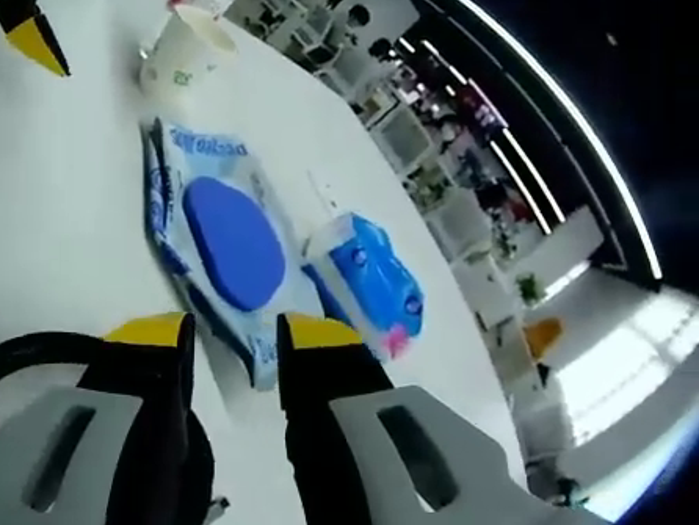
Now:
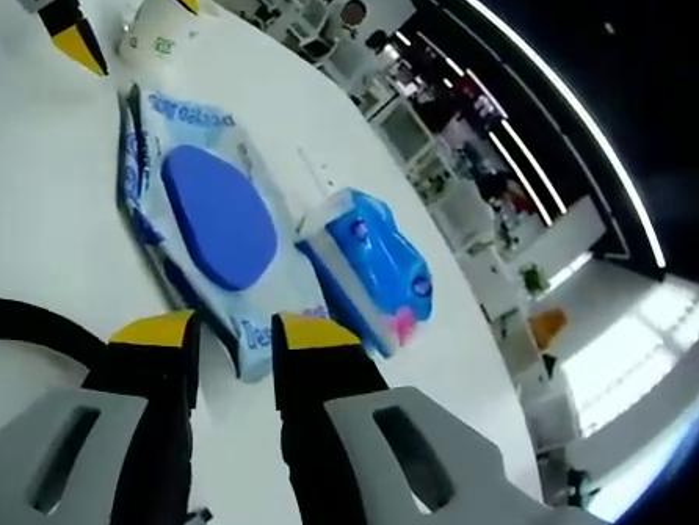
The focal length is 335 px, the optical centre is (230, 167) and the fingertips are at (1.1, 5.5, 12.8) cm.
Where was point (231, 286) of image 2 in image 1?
[246, 307]
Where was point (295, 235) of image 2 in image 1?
[301, 259]
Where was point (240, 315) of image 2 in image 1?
[255, 334]
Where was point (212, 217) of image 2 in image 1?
[229, 245]
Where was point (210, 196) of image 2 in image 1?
[227, 225]
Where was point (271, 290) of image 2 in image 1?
[280, 311]
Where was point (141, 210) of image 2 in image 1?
[168, 242]
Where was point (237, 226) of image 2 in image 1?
[250, 251]
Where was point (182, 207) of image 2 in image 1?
[202, 236]
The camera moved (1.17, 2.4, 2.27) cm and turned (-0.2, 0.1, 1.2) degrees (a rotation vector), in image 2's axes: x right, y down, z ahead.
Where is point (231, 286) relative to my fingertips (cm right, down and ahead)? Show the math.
Same point in image 1: (246, 307)
Lens distortion: too large to triangulate
Depth by eye ≈ 18.6 cm
Right of the camera ≈ 0.1 cm
Down from the camera ≈ 6.9 cm
From the fingertips = (right, down, depth) − fingertips = (0.1, 6.9, 18.6) − (1.1, 5.5, 12.8) = (-1.0, 1.4, 5.8) cm
Between the fingers? no
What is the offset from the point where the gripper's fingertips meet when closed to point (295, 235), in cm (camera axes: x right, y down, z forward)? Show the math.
Same point in image 1: (301, 259)
Lens distortion: too large to triangulate
Depth by eye ≈ 26.4 cm
Right of the camera ≈ 5.3 cm
Down from the camera ≈ 5.6 cm
From the fingertips = (right, down, depth) − fingertips = (5.3, 5.6, 26.4) − (1.1, 5.5, 12.8) = (4.2, 0.1, 13.6) cm
Between the fingers? no
